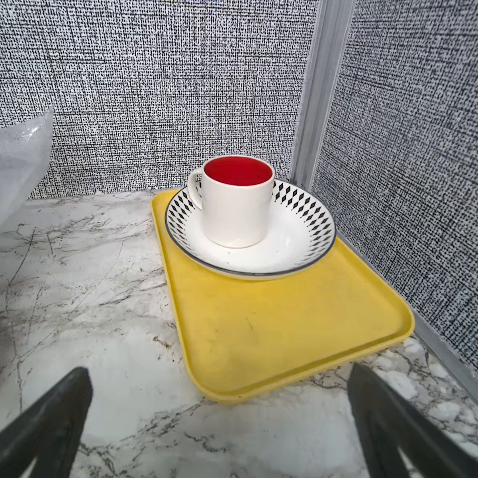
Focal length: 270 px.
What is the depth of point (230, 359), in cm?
22.4
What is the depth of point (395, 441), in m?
0.071
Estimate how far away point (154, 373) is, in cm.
21.8
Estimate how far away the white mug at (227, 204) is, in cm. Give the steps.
True size ≈ 10.6 cm
Edge pixels: (223, 245), (233, 155)
Size in pixels = sqrt((233 - 223)^2 + (245 - 155)^2) = 91 px
Depth = focal length * true size / size in pixels = 270 * 10.6 / 91 = 31.5 cm
